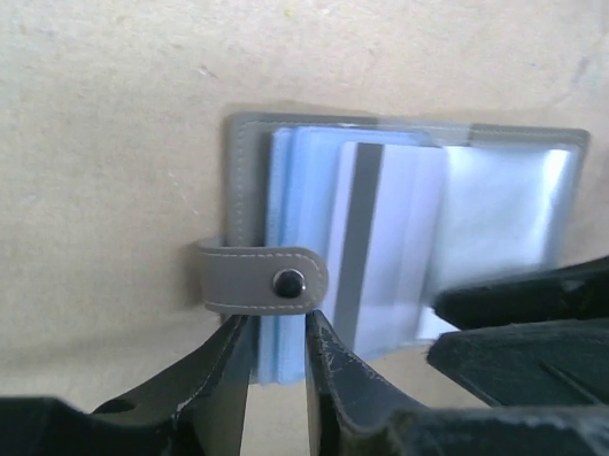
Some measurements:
### Less than 23 cm between the lens and the spot at (x=419, y=179)?
Yes

### Less than 6 cm between the lens and the spot at (x=62, y=362)?
No

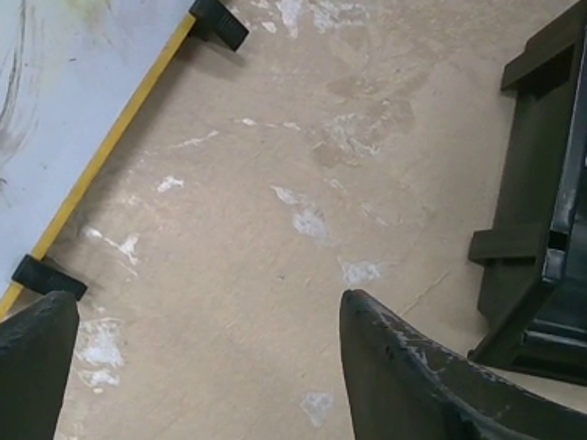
### Less than 45 cm between the lens and the spot at (x=332, y=241)?
Yes

### Less than 20 cm between the lens and the spot at (x=249, y=275)?
No

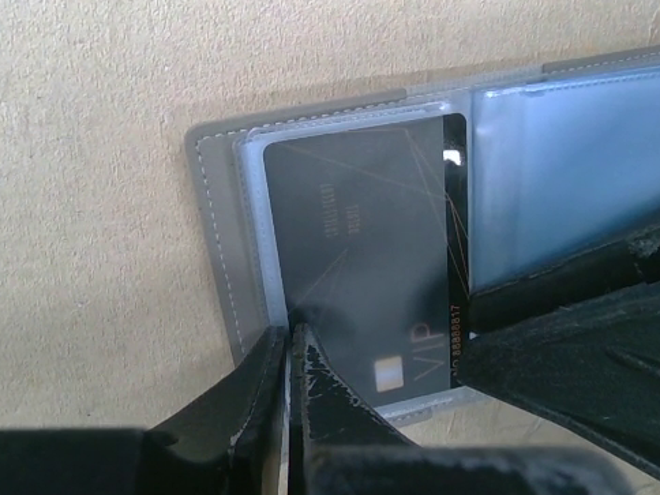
### Less than 6 cm between the lens and the spot at (x=90, y=274)?
No

### Less than 7 cm between the lens and the spot at (x=195, y=36)?
No

